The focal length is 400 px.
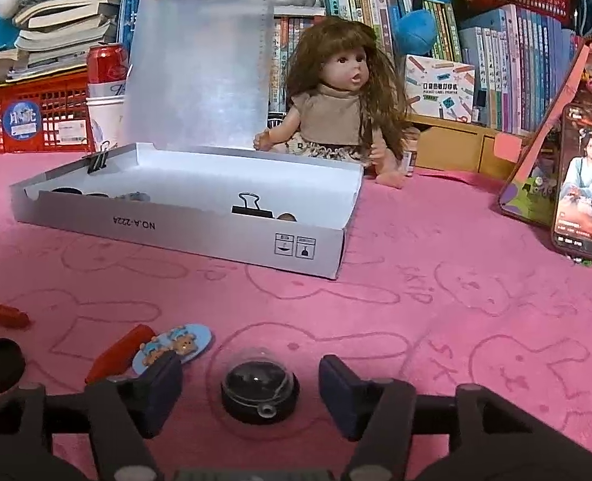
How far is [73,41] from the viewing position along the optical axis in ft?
1.788

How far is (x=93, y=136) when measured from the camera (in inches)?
22.34

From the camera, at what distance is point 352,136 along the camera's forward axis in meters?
0.540

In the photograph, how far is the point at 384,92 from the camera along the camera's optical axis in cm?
52.8

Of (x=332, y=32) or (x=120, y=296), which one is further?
(x=332, y=32)

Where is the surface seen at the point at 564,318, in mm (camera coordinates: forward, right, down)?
(245, 199, 53)

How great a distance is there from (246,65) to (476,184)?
399mm

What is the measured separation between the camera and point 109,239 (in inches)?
11.45

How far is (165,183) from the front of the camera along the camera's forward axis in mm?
436

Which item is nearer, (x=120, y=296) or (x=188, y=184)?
(x=120, y=296)

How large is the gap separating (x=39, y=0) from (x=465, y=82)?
82.6 centimetres

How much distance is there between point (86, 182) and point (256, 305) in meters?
0.295

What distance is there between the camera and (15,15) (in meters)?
0.555

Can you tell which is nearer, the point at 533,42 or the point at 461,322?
the point at 461,322

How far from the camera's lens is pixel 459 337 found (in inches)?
8.59

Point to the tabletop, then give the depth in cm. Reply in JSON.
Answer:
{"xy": [448, 298], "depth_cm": 25.9}

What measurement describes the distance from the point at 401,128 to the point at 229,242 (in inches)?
14.73

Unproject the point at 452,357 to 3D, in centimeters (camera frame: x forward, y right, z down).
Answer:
(20.1, 8.6, 6.2)

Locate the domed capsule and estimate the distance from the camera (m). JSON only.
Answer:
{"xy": [257, 392], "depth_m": 0.152}
